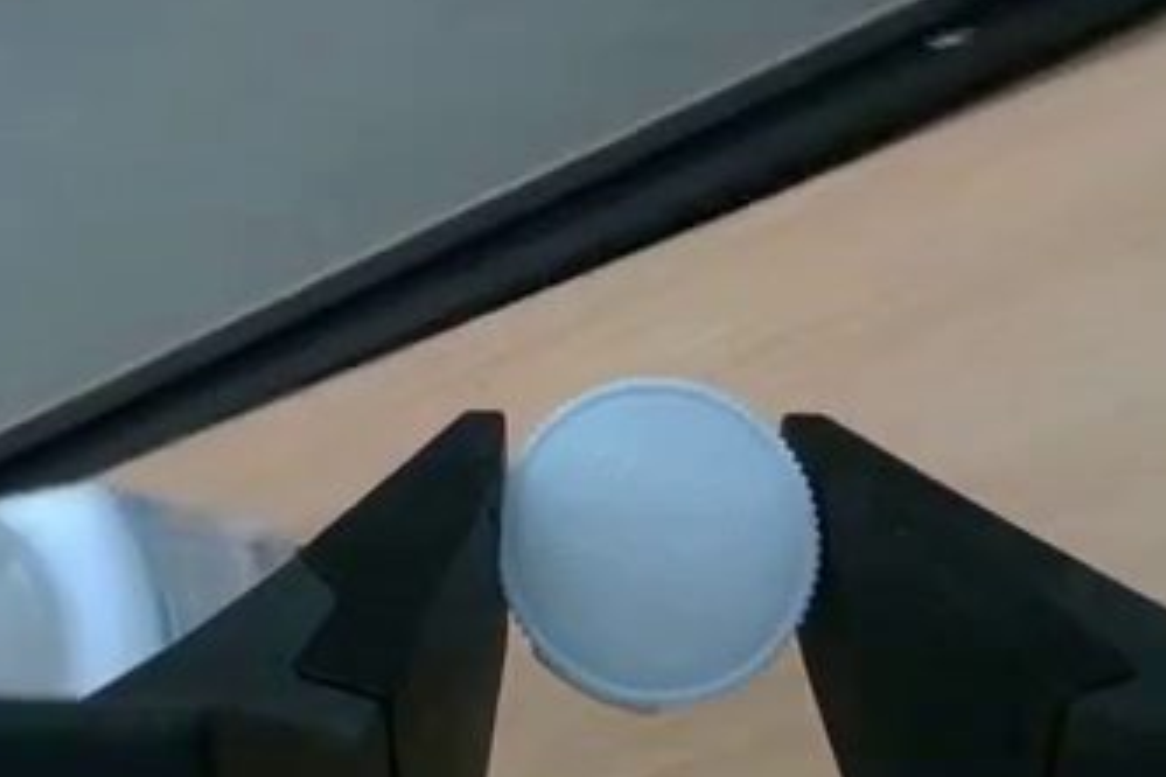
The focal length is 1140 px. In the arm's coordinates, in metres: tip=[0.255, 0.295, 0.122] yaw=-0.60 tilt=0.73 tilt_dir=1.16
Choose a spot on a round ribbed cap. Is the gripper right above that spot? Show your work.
Round ribbed cap: pixel (656, 540)
Spot straight below the gripper: (639, 479)
Error right in the picture ≈ 0.003 m
Error up in the picture ≈ -0.008 m
Picture right, in the arm's axes = (cos(yaw), sin(yaw)) = (cos(-0.60), sin(-0.60)) = (0.825, -0.565)
Picture up, in the arm's axes = (-sin(yaw), cos(yaw)) = (0.565, 0.825)
Move = error right × picture right + error up × picture up = 0.003 × (0.825, -0.565) + (-0.008) × (0.565, 0.825) = (-0.002, -0.008) m
New position = tip + move = (0.255, 0.295) + (-0.002, -0.008) = (0.253, 0.287) m
Distance to move = √((-0.002)² + (-0.008)²) = 0.008 m
Lined up (within 0.02 m)? 0.008 < 0.02, so yes
